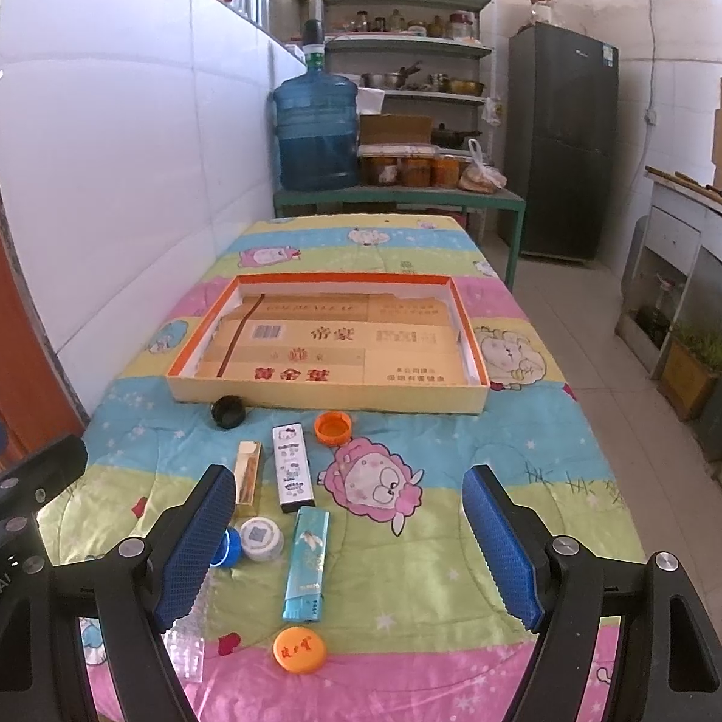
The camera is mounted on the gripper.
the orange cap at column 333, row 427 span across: 0.032 metres
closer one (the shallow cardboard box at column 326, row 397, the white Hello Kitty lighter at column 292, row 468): the white Hello Kitty lighter
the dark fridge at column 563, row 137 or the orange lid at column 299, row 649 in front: the orange lid
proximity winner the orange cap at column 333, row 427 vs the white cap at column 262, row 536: the white cap
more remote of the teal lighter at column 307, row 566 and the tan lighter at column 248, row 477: the tan lighter
